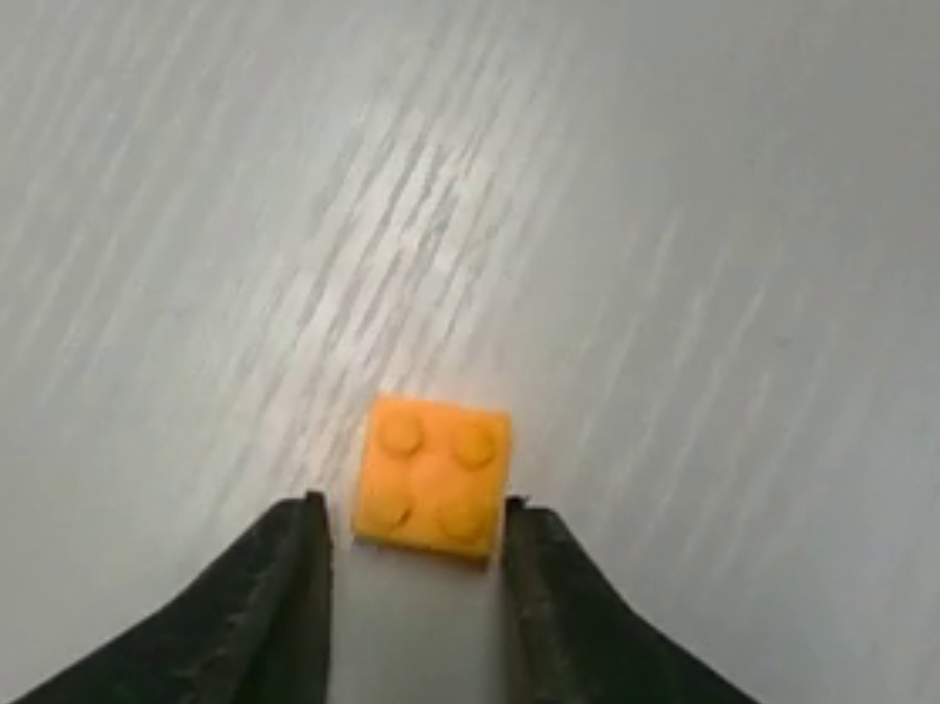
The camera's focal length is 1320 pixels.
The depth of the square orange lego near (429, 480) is 5.9 in.
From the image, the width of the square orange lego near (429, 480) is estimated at 0.6 in.
